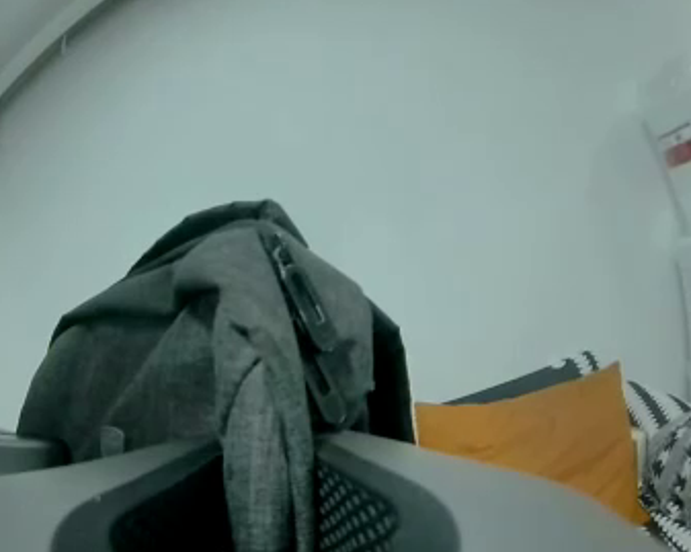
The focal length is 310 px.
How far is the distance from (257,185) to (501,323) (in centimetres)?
86.6

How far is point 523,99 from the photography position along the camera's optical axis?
36.15 inches

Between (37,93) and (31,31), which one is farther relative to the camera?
(37,93)

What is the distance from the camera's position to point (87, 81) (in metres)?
1.035

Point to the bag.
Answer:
(216, 337)

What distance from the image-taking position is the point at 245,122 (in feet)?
3.200

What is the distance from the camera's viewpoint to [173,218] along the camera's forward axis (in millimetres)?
988

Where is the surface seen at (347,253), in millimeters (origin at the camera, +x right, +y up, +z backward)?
(7, 68, -949)

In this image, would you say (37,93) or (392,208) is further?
(37,93)

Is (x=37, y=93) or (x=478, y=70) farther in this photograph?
(x=37, y=93)

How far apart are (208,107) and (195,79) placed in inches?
6.44

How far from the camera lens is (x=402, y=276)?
0.939 metres

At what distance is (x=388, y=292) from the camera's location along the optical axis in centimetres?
94.0

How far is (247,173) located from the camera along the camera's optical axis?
972 mm

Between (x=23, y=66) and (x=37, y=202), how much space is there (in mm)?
840

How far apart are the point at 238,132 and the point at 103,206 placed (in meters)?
0.667

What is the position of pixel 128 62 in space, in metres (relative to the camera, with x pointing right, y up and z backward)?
(-0.933, 1.010, -1.018)

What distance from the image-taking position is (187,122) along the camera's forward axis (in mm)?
991
